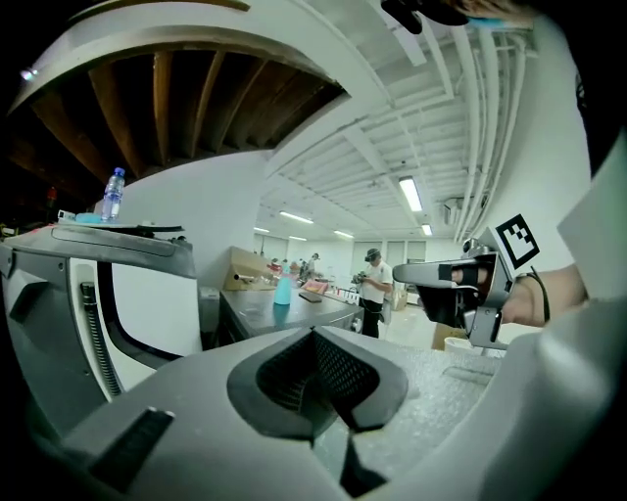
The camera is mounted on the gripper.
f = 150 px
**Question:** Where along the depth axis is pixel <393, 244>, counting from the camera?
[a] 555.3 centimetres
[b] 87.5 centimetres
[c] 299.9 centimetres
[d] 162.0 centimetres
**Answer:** a

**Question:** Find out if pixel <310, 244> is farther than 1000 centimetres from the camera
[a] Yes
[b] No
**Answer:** b

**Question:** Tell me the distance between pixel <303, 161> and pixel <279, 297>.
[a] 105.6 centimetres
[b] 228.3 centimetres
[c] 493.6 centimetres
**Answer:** b

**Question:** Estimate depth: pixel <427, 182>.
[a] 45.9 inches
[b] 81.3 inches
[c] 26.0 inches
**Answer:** b

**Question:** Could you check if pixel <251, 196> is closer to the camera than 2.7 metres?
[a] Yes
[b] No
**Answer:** a

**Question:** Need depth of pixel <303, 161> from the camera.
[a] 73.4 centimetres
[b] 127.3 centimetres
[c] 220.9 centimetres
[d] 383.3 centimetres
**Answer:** c

